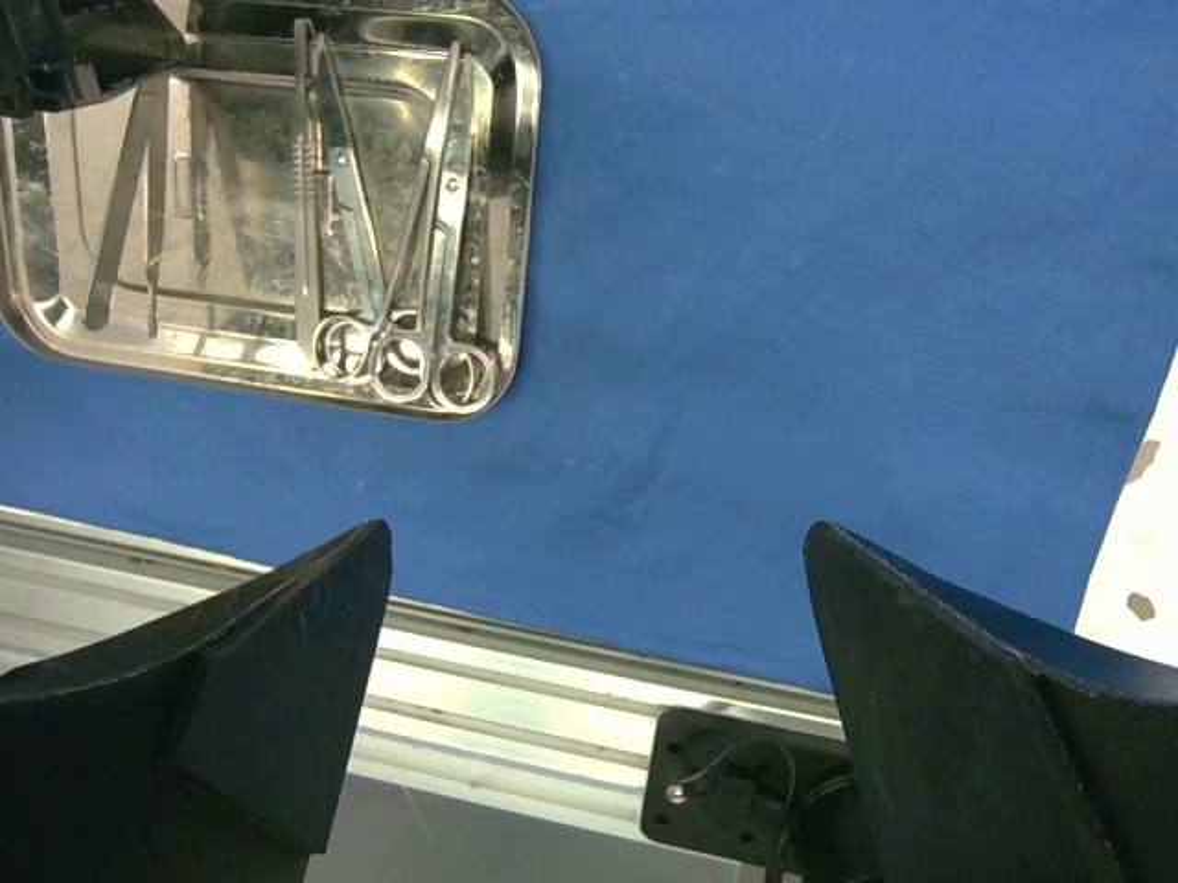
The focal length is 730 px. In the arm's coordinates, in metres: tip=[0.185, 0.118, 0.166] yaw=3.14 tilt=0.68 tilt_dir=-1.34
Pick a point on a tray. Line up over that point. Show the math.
Tray: pixel (186, 295)
Where the gripper would land: (668, 416)
Offset right in the image ≈ -0.214 m
Offset up in the image ≈ 0.049 m
Image right, in the arm's axes = (cos(yaw), sin(yaw)) = (cos(3.14), sin(3.14)) = (-1.000, 0.002)
Image up, in the arm's axes = (-sin(yaw), cos(yaw)) = (-0.002, -1.000)
Move = offset right · image right + offset up · image up = -0.214 · (-1.000, 0.002) + 0.049 · (-0.002, -1.000) = (0.214, -0.049) m
Goal = tip + move = (0.185, 0.118) + (0.214, -0.049) = (0.399, 0.069) m
Distance to move = √(0.214² + (-0.049)²) = 0.220 m
Lined up to begin with (within 0.02 m)? 0.220 ≥ 0.02, so no
